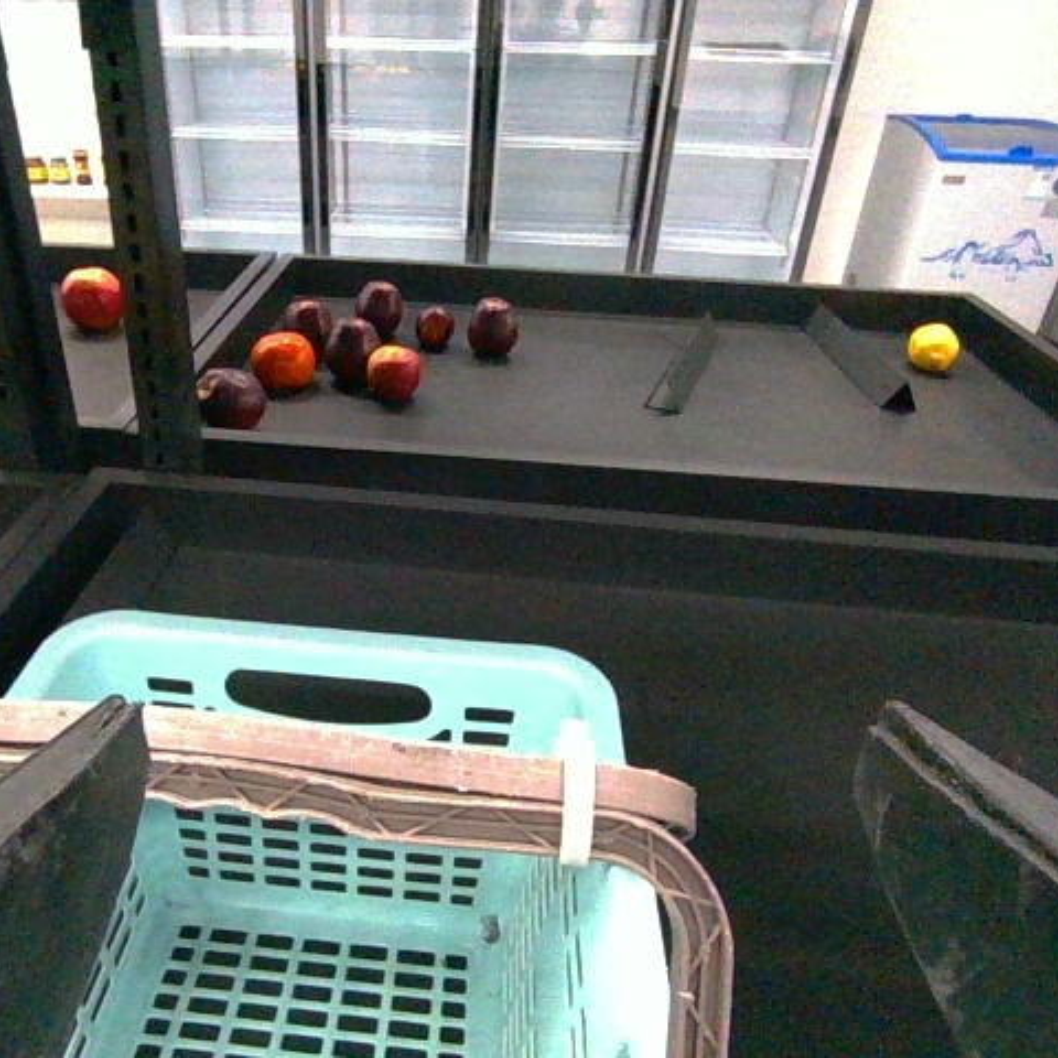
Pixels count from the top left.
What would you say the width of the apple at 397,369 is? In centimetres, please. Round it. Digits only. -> 7
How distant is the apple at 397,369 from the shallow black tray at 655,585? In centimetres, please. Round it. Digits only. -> 51
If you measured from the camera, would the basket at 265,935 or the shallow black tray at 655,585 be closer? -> basket
